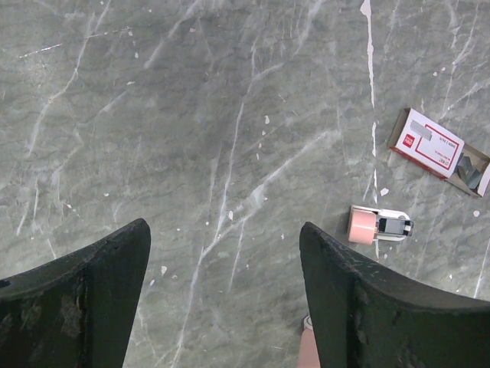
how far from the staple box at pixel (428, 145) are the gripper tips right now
Around 236 millimeters
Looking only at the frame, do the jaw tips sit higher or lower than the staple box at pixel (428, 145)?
Lower
